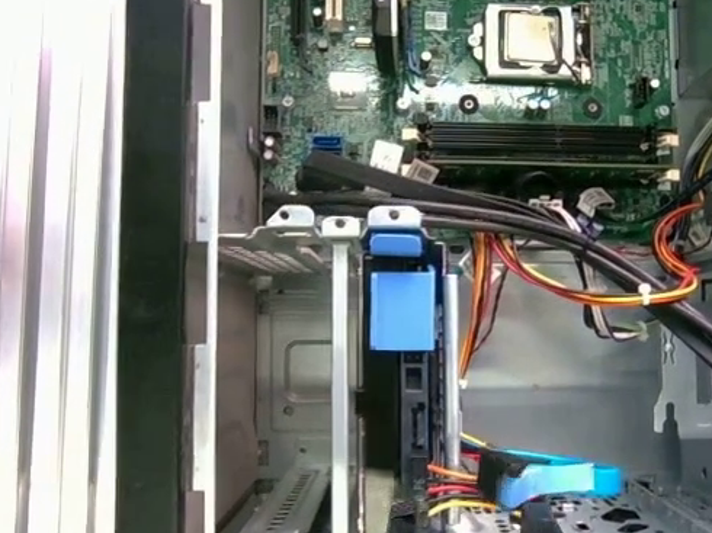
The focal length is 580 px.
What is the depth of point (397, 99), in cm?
33.8
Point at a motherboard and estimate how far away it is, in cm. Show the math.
Location: (510, 63)
Opposite edges: (263, 79), (670, 79)
Apparent span = 670 - 263 = 407 px
Actual span ≈ 24.5 cm
Depth = focal length × actual span / apparent span = 580 × 24.5 / 407 = 34.9 cm
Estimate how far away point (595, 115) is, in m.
0.345
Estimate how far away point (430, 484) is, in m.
0.187
